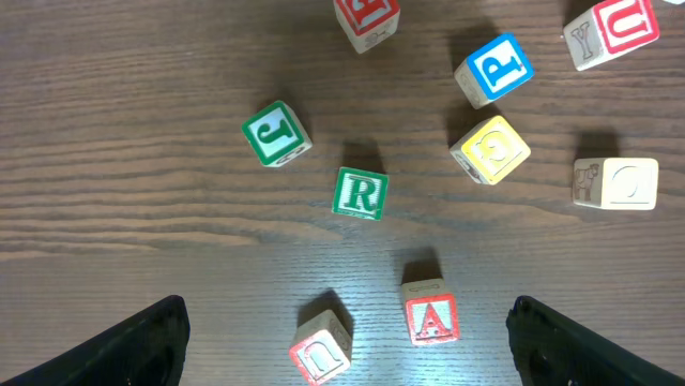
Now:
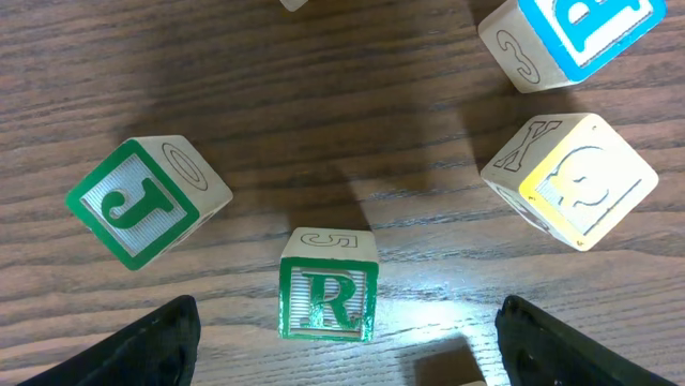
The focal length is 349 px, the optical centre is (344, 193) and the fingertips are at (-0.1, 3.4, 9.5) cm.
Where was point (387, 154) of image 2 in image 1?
[400, 133]
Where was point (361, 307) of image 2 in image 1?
[377, 201]
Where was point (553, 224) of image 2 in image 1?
[479, 170]
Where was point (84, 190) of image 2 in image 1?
[250, 122]
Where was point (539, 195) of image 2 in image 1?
[472, 152]
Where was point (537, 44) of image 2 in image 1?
[475, 81]
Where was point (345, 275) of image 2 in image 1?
[371, 181]
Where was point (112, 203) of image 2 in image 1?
[263, 130]
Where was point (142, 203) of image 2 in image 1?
[277, 131]
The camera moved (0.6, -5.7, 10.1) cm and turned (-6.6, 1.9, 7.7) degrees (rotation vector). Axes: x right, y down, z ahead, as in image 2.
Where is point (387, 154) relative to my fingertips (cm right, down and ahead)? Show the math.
Same point in image 1: (400, 133)
Lens distortion: small
Without the rotation = (400, 133) rotated by (6.6, -1.9, -7.7) degrees = (378, 85)
Parallax in y = 85 - 154 = -69 px
Pixels from centre = 85 - 193 = -108 px
Depth = (focal length * move down - pixels from centre * move ahead) / parallax = (349 * (-5.7) - (-108) * 10.1) / (-69) = (-1989.3 - (-1090.8)) / (-69) = -898.5 / (-69) = 13.0 cm
Right of the camera = (x - centre x) * depth / focal length = (387 - 344) * 13.0 / 349 = 1.6 cm
Down from the camera = (y - centre y) * depth / focal length = (154 - 193) * 13.0 / 349 = -1.5 cm
Offset = (right, down, depth) - fingertips = (1.6, -1.5, 13.0) - (-0.1, 3.4, 9.5) = (1.7, -4.9, 3.5) cm
Between the fingers? no
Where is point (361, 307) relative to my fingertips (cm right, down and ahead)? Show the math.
Same point in image 1: (377, 201)
Lens distortion: small
Without the rotation = (377, 201) rotated by (6.6, -1.9, -7.7) degrees = (364, 157)
Parallax in y = 157 - 307 = -150 px
Pixels from centre = 157 - 193 = -36 px
Depth = (focal length * move down - pixels from centre * move ahead) / parallax = (349 * (-5.7) - (-36) * 10.1) / (-150) = (-1989.3 - (-363.6)) / (-150) = -1625.7 / (-150) = 10.8 cm
Right of the camera = (x - centre x) * depth / focal length = (361 - 344) * 10.8 / 349 = 0.5 cm
Down from the camera = (y - centre y) * depth / focal length = (307 - 193) * 10.8 / 349 = 3.5 cm
Offset = (right, down, depth) - fingertips = (0.5, 3.5, 10.8) - (-0.1, 3.4, 9.5) = (0.6, 0.1, 1.3) cm
Between the fingers? maybe
